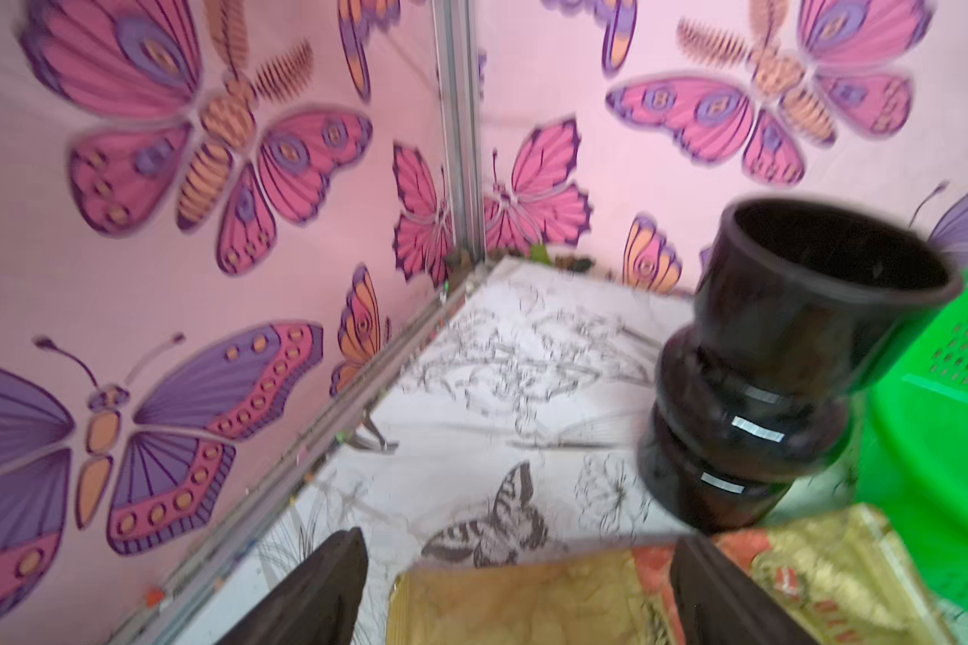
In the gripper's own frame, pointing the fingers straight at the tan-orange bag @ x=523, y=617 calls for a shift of 0.001 meters right and 0.128 meters down.
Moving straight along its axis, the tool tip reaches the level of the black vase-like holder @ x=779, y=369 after 0.080 meters.
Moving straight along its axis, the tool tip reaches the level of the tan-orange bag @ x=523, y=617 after 0.056 meters.
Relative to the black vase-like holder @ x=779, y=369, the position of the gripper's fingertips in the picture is lower.
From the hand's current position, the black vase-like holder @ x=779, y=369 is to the right.
